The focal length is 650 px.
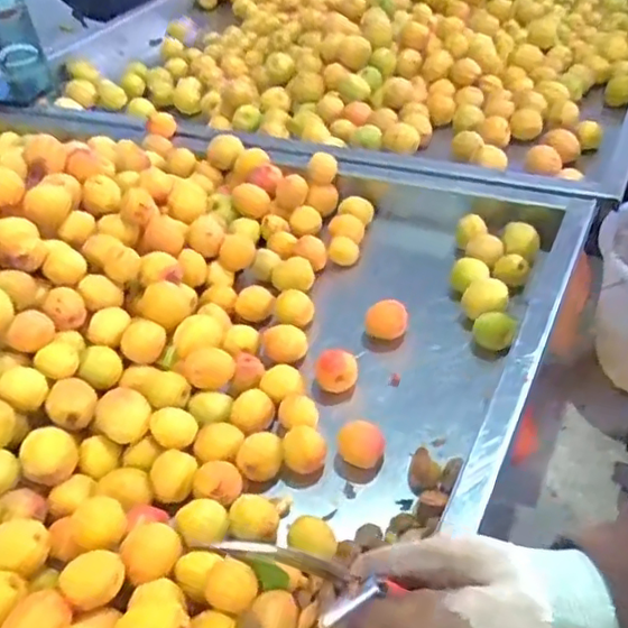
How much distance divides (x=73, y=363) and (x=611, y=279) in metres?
0.697

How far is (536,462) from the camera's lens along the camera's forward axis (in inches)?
36.74

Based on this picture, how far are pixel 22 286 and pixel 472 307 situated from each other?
0.417 m

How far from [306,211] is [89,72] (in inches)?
23.66

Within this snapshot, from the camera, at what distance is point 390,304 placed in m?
0.633

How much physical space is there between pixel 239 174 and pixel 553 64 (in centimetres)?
53.3

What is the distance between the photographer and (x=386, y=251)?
751 millimetres

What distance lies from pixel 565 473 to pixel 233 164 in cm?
63.1

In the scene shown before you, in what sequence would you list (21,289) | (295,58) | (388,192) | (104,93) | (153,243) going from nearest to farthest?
(21,289) < (153,243) < (388,192) < (295,58) < (104,93)

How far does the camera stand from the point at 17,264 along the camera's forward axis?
23.97 inches

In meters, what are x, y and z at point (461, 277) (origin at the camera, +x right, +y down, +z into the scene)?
(0.154, -0.038, 0.670)

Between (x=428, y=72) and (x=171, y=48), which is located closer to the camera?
(x=428, y=72)

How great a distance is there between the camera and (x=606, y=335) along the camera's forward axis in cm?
92.7

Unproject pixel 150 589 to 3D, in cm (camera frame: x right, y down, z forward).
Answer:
(-10.9, 18.7, 45.2)

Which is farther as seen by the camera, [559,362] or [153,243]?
[559,362]

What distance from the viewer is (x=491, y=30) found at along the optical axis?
1.066 meters

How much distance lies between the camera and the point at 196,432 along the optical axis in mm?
557

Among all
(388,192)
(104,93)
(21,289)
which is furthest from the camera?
(104,93)

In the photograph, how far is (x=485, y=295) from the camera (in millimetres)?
634

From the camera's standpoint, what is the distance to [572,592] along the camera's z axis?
0.274 m

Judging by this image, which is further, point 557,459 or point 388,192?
point 557,459

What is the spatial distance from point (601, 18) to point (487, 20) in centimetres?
21.5

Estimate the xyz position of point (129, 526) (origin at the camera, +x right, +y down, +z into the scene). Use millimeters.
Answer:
(-133, 156, 491)
